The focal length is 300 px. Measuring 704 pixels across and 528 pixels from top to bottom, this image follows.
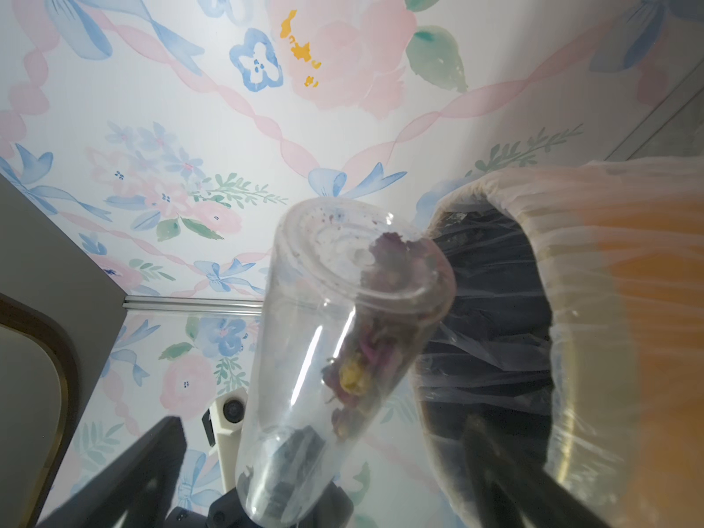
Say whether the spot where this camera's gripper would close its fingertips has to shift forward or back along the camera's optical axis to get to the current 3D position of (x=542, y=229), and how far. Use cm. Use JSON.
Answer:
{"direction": "forward", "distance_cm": 6.0}

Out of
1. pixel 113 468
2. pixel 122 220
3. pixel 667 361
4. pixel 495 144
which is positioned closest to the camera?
pixel 113 468

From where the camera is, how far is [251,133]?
38.2 cm

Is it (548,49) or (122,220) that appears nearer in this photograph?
(548,49)

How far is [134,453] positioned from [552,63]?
432 mm

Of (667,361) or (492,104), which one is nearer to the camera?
(667,361)

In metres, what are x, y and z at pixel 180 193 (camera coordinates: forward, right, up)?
(0.480, -0.294, 0.112)

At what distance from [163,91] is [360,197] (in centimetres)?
29.0

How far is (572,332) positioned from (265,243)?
53.5 cm

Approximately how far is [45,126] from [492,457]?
60.8 centimetres

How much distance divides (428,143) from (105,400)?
91.4cm

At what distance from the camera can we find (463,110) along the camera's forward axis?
35.9 centimetres

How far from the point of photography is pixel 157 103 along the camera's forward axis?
35.2cm

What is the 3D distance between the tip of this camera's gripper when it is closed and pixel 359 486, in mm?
738

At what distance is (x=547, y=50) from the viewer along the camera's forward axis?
0.31m

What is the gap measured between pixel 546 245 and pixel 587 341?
0.04 metres

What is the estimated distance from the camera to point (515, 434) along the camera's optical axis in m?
0.29

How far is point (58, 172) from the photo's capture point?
1.481 feet

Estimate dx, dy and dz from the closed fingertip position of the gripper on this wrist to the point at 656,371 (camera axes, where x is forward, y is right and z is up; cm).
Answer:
(3.3, 12.7, 1.1)

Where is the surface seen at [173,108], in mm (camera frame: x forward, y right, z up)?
(357, -228, 185)

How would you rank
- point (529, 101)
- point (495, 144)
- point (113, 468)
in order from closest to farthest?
point (113, 468), point (529, 101), point (495, 144)

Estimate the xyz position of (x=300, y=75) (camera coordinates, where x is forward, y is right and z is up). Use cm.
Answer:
(32.5, -5.9, 19.6)

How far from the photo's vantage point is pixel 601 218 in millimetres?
154

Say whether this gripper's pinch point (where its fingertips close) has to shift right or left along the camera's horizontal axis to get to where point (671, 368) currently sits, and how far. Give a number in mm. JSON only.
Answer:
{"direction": "right", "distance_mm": 133}

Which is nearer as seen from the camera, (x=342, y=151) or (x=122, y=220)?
(x=342, y=151)

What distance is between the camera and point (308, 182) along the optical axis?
1.473ft

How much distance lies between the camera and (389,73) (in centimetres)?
32.3
